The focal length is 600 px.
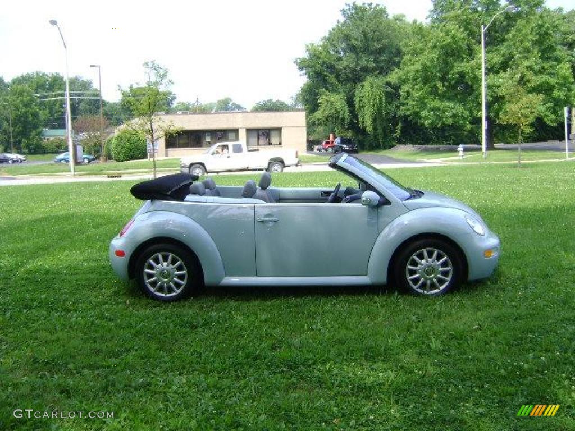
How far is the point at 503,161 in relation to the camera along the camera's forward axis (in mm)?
31328

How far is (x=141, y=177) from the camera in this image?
2775 centimetres

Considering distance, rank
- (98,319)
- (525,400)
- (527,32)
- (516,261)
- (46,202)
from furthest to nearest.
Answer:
1. (527,32)
2. (46,202)
3. (516,261)
4. (98,319)
5. (525,400)

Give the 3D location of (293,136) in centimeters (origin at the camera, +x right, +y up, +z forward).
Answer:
(60, 732, 5556)

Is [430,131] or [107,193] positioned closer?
[107,193]

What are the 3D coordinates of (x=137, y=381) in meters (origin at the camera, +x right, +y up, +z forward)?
(-0.97, -1.07, 3.87)

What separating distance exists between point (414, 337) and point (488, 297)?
133cm

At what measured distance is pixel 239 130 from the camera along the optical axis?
54938 millimetres

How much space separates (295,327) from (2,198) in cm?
1581

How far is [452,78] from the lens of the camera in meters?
43.5

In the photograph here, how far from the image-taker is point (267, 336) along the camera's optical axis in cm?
469

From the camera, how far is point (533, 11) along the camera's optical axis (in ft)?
140

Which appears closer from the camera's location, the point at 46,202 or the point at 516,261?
the point at 516,261

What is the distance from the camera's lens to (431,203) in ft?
19.2

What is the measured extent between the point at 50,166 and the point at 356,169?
45.8 m

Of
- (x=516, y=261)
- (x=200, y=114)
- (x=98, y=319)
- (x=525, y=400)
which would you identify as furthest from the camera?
(x=200, y=114)

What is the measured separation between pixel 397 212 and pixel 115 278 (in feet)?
10.6

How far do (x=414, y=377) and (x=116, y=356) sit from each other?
2.14 meters

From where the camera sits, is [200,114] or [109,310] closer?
[109,310]

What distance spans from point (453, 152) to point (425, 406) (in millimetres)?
43089

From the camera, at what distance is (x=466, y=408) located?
3.41 meters

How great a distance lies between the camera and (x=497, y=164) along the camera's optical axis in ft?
92.1

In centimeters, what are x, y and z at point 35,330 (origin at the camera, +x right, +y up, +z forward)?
(-212, -96, 502)
